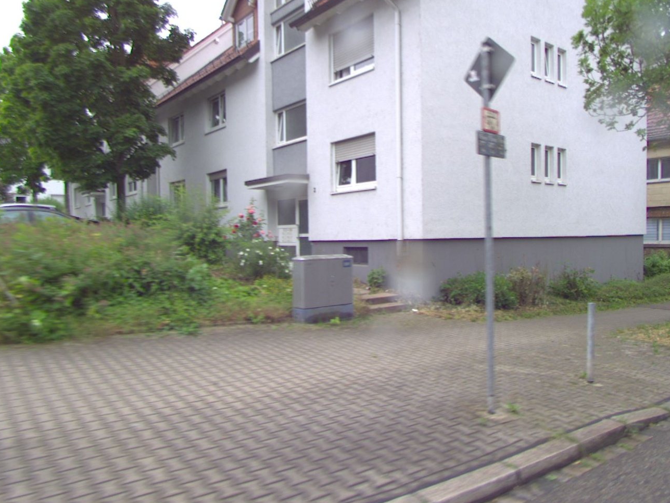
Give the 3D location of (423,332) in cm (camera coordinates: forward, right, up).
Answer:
(833, 143, -126)

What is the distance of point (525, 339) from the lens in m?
8.17

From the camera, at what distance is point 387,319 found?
9.52 meters

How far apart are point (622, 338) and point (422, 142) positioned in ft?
17.1

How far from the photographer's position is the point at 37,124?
1610cm

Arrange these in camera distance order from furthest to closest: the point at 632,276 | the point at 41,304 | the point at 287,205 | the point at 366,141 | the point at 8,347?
the point at 632,276
the point at 287,205
the point at 366,141
the point at 41,304
the point at 8,347

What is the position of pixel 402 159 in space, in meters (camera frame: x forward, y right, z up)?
(11.37, 1.49, 1.94)

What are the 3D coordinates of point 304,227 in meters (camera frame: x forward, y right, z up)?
(15.09, -0.89, 0.68)

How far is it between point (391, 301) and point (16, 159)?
93.6 feet

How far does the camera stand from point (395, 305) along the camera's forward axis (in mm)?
10562

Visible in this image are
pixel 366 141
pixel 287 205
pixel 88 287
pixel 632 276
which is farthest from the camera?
pixel 632 276

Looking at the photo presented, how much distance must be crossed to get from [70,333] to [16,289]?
107 cm

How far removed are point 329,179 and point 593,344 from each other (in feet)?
24.8

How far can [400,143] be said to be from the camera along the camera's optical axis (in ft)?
37.1

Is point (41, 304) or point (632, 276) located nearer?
point (41, 304)

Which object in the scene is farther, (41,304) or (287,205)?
(287,205)

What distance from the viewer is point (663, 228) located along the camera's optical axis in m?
23.5

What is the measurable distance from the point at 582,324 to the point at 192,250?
7539mm

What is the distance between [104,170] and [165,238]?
7897mm

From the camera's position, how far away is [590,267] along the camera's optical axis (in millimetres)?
13728

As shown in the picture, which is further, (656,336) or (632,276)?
(632,276)

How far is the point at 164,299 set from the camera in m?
8.11

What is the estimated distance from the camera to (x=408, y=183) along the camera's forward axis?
11.3 m
